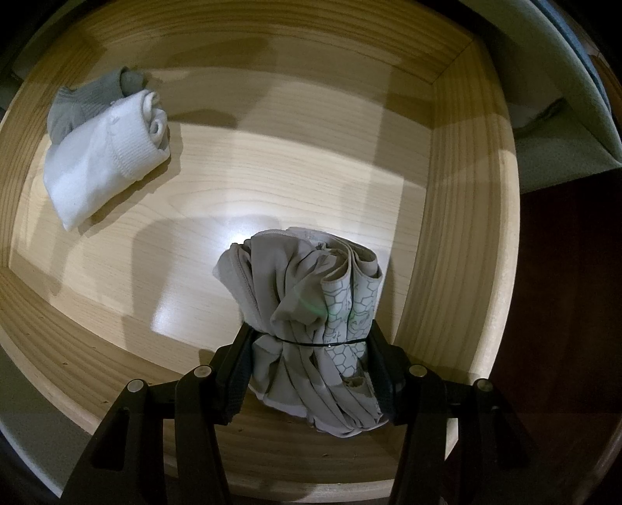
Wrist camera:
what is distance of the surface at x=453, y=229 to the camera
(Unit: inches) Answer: 4.5
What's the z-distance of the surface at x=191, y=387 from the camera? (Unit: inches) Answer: 2.5
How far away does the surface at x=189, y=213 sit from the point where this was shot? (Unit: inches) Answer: 5.1
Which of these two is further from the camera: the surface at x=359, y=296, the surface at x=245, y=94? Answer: surface at x=245, y=94
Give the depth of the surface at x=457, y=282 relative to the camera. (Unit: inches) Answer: 4.0
